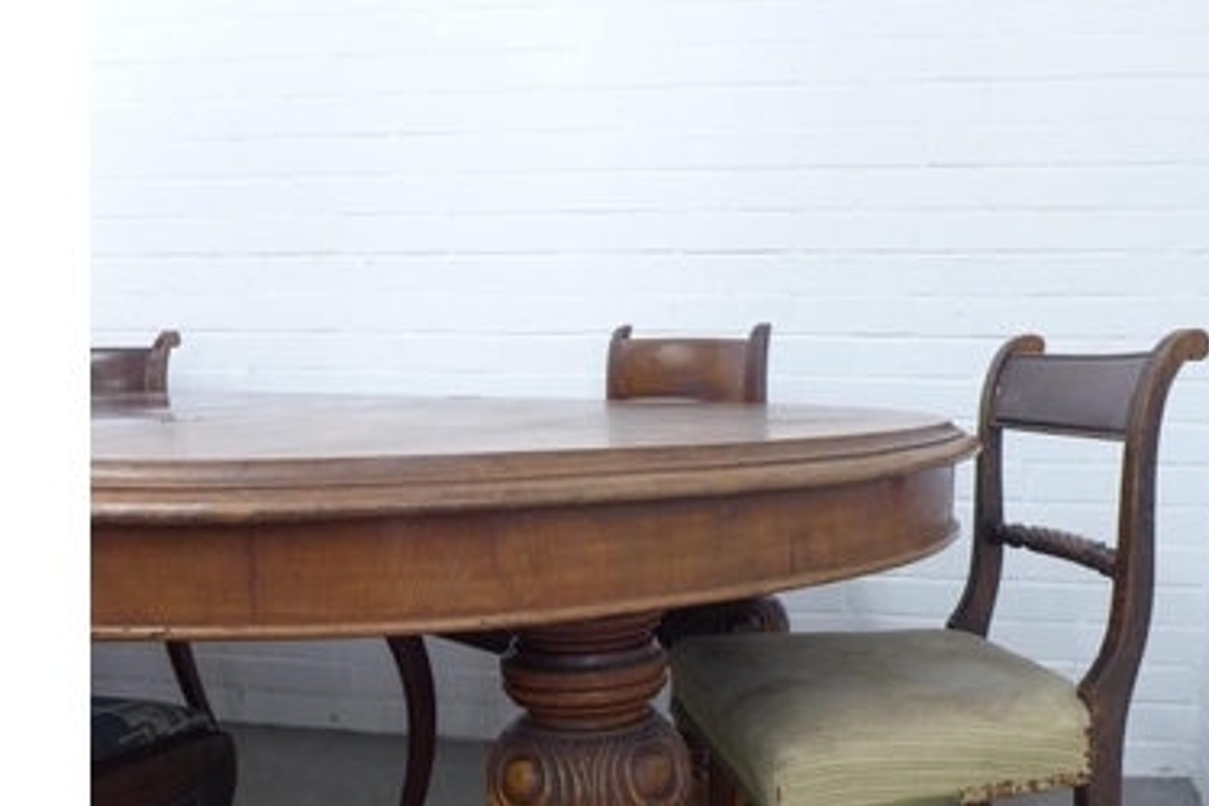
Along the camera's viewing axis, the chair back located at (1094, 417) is 2.5 metres out.
